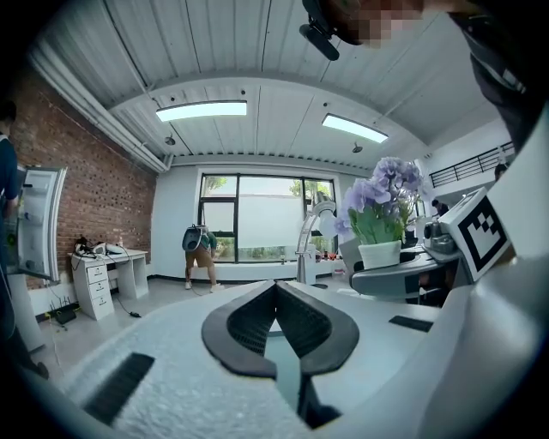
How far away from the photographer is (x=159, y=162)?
2.010 m

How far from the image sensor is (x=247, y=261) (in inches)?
114.01

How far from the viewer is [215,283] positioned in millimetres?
2171

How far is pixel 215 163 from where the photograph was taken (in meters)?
2.669

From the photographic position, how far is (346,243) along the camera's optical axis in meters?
2.408

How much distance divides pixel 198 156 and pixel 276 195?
211.5 centimetres

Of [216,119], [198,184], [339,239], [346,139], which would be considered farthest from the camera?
[339,239]

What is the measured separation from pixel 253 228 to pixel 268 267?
95.1 cm

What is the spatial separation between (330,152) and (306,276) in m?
2.774

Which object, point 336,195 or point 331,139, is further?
point 336,195

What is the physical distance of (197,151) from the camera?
8.103 feet

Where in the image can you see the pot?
[379, 255]

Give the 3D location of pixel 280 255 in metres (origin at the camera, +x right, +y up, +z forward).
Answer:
(0.131, -0.914, 3.030)

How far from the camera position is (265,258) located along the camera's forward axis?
2.970 meters

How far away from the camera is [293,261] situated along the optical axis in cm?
293.4

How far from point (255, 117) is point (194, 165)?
187.1cm

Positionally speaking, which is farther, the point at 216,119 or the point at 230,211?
the point at 230,211

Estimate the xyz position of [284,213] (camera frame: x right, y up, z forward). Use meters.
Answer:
(0.240, 0.081, 3.168)
